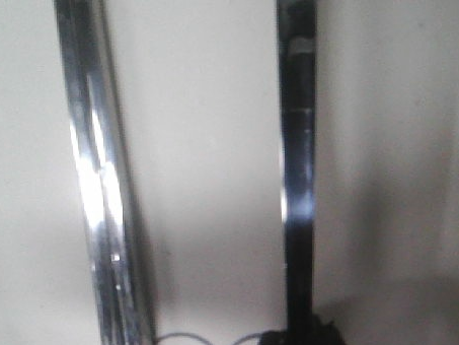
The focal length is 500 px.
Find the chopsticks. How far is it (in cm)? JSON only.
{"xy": [103, 253], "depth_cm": 12.5}
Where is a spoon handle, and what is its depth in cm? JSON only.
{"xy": [298, 183], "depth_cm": 10.2}
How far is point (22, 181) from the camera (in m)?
0.120
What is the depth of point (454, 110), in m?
0.109
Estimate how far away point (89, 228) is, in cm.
12.3
